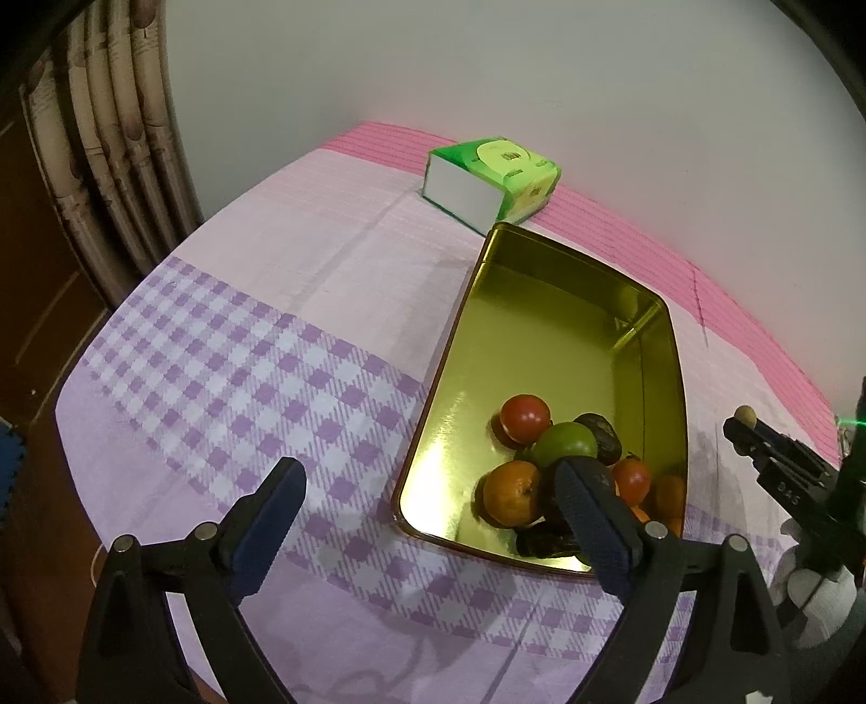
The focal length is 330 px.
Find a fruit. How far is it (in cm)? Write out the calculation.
Position in the image: (524, 416)
Edge pixels: (507, 434), (542, 399)
Span in the image = sqrt((542 - 507)^2 + (434 - 399)^2) = 49 px
True span ≈ 3.0 cm
Depth = focal length * true span / span in the image = 330 * 3.0 / 49 = 20.2 cm
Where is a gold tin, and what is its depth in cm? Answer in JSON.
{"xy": [551, 324], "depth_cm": 26.5}
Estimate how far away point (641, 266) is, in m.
0.35
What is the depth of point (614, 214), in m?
0.40
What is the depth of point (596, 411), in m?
0.23
